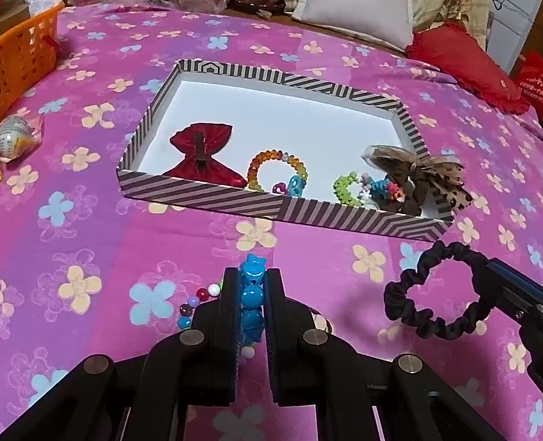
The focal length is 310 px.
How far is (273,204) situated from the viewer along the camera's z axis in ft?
0.86

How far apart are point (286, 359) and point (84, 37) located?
2.178 feet

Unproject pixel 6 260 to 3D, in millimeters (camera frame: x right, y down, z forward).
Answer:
(-234, 39, 199)

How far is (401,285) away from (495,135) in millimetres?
608

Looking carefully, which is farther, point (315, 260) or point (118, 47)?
point (118, 47)

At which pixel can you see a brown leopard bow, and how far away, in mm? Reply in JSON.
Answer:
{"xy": [429, 178], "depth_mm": 302}

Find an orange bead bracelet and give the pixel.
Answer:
[276,168]

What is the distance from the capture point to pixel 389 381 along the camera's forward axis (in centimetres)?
6.6

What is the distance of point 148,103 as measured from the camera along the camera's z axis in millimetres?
351

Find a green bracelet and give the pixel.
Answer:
(344,188)

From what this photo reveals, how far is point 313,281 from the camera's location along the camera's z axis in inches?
10.00

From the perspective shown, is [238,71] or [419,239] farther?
[238,71]

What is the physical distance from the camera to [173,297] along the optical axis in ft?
0.73

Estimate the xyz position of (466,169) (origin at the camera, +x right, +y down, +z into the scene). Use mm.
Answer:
(310, -76, 413)

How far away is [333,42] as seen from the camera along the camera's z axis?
59.9 centimetres

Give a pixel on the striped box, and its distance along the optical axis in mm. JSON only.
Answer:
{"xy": [204, 193], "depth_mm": 256}

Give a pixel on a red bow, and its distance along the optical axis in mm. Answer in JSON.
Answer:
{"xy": [204, 153], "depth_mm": 286}

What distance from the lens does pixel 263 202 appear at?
0.26 metres

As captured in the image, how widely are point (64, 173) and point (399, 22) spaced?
1.02 metres

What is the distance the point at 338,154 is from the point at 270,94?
13.6 centimetres

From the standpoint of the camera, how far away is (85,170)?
0.28 meters

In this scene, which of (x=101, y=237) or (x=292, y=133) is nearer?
(x=101, y=237)

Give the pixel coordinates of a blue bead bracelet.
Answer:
(252, 304)
